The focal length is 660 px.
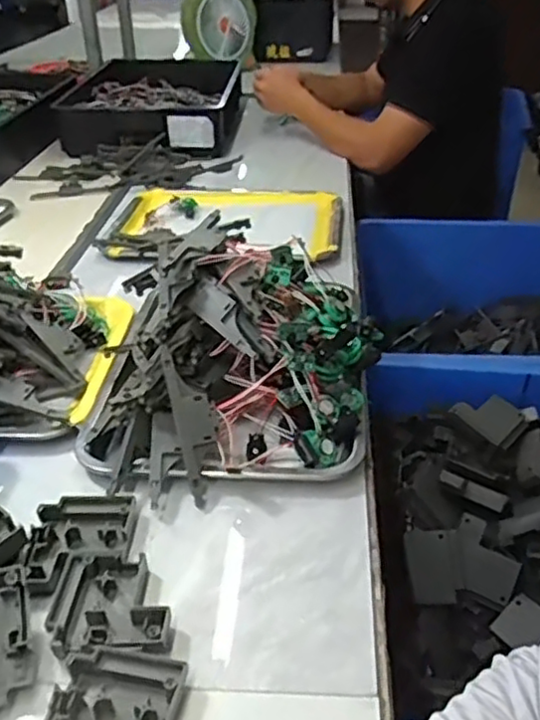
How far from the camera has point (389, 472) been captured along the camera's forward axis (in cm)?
78.6

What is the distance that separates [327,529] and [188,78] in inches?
53.27

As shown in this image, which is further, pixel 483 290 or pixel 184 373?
pixel 483 290

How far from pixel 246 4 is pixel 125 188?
3.666ft

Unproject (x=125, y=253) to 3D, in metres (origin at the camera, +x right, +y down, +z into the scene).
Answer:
(-0.210, -0.156, 0.963)

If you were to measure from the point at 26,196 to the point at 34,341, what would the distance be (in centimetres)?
60.0

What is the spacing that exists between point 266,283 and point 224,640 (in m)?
0.339

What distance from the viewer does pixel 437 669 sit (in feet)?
2.215

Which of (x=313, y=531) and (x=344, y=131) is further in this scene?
(x=344, y=131)

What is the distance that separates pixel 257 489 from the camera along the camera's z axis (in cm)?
57.5

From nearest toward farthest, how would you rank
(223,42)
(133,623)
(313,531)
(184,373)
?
(133,623), (313,531), (184,373), (223,42)

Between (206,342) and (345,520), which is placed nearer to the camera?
(345,520)

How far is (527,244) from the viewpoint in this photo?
128.4 cm

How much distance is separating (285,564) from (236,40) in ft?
6.156

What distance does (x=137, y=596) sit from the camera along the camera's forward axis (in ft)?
1.614

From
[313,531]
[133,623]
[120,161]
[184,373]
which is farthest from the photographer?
[120,161]

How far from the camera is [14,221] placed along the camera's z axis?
115.0 centimetres

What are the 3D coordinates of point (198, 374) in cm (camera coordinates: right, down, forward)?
(-6.7, 1.3, 62.2)

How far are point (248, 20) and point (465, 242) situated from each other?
1223mm

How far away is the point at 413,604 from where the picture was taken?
71.9 cm

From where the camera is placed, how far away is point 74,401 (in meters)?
0.684

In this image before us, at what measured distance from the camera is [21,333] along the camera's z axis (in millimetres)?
691

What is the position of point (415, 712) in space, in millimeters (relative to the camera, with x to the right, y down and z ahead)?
(133, 322, 604)
